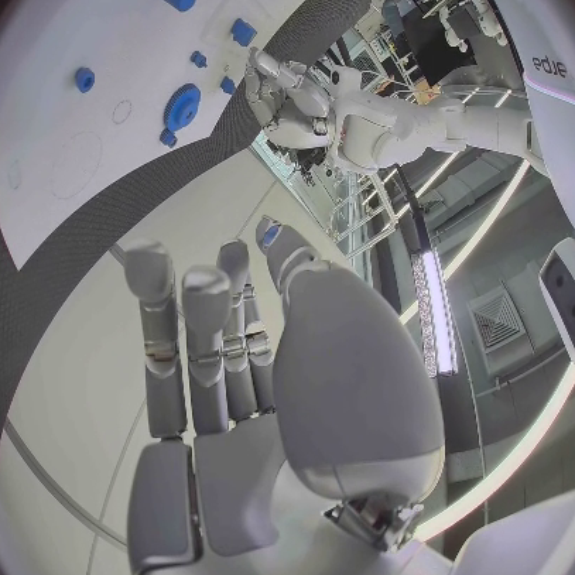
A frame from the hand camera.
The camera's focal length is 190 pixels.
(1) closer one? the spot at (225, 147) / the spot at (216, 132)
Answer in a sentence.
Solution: Weighing the spot at (225, 147) against the spot at (216, 132) for camera distance, the nearer is the spot at (216, 132).
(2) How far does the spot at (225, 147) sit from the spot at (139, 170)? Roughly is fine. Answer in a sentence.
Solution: A string stretched from the spot at (139, 170) to the spot at (225, 147) would measure 36 centimeters.
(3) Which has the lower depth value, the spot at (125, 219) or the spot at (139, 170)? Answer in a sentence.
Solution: Between the spot at (125, 219) and the spot at (139, 170), the one that comes first in depth is the spot at (139, 170).
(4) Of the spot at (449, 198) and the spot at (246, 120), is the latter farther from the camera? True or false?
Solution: false
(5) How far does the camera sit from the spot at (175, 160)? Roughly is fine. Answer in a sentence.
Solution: Judging by eye, the spot at (175, 160) is 32 centimeters from the camera.
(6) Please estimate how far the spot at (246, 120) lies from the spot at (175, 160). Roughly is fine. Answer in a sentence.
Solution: distance from the spot at (246, 120) to the spot at (175, 160) is roughly 28 centimeters
